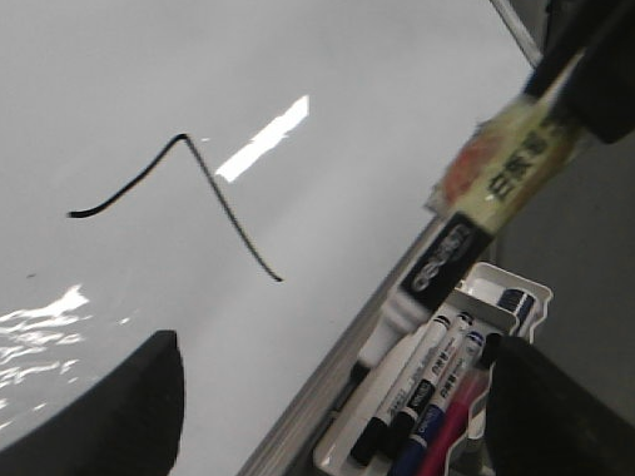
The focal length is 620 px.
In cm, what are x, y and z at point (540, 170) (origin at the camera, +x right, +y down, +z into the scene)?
(6.4, -1.9, 17.4)

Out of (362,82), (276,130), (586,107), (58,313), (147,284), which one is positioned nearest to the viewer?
(586,107)

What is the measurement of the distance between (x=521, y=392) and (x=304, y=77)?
28.5 centimetres

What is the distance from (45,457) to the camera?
0.075 meters

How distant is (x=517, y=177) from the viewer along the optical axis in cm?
17.5

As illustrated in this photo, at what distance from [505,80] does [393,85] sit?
12.1cm

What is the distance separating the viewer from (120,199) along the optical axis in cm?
28.4

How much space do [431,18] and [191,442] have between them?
0.317m

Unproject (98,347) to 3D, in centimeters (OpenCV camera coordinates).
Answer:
(-9.3, 4.6, 27.0)

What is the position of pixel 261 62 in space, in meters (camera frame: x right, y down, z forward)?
(-0.031, -0.098, 0.340)

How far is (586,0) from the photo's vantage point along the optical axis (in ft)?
0.588

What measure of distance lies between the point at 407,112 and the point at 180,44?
156 millimetres

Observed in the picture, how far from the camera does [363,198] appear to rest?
36.7 cm

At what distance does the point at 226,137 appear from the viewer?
1.051ft

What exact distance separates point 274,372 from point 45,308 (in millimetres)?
112

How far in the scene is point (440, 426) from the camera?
47.8cm

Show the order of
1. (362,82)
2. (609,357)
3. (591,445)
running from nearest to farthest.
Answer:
(591,445)
(362,82)
(609,357)

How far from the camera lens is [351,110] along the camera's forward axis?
14.66 inches

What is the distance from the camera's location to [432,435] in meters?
0.471

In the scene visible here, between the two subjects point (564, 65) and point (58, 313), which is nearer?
point (564, 65)

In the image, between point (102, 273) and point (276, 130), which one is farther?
point (276, 130)

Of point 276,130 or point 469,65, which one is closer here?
point 276,130

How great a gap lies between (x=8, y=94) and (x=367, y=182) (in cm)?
19.5
